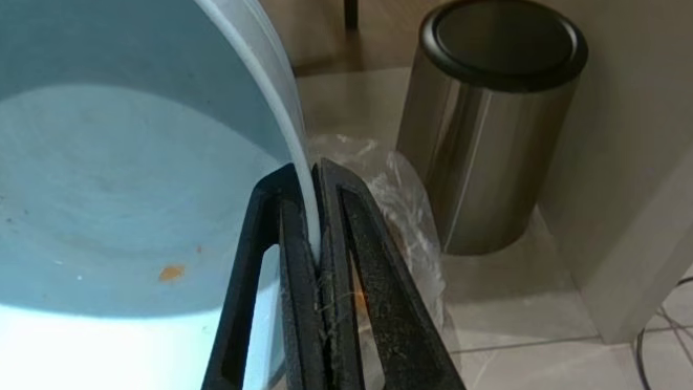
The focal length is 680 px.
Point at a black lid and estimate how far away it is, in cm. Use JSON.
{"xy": [500, 43], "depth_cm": 83.2}
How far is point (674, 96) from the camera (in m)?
0.707
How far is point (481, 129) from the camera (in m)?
0.826
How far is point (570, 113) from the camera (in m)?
0.907
